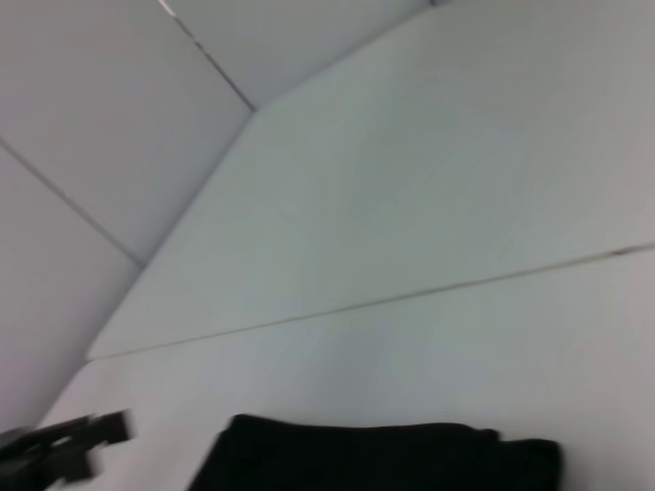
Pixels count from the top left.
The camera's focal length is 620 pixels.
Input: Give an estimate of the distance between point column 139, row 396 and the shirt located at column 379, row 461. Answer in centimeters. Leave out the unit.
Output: 35.3
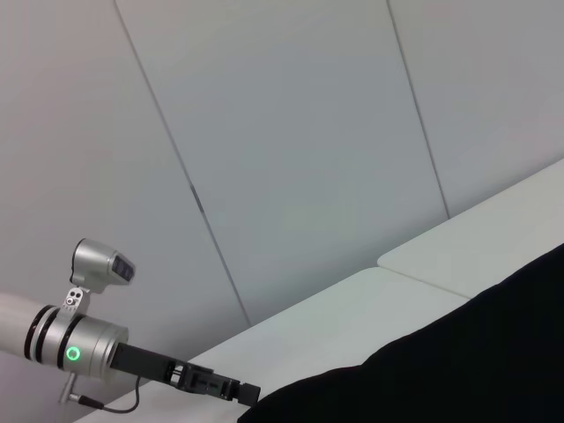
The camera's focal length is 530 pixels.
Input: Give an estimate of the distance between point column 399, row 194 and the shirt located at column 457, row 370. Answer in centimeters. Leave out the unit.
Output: 41.5
